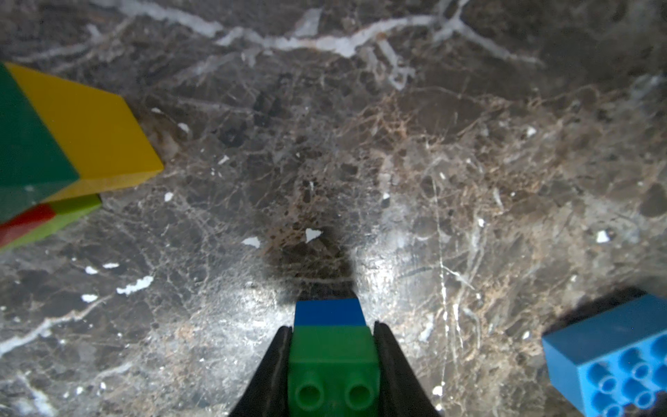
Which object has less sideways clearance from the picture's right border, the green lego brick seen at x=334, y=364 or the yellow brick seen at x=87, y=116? The green lego brick
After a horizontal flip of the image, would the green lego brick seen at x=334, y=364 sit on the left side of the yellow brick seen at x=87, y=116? Yes
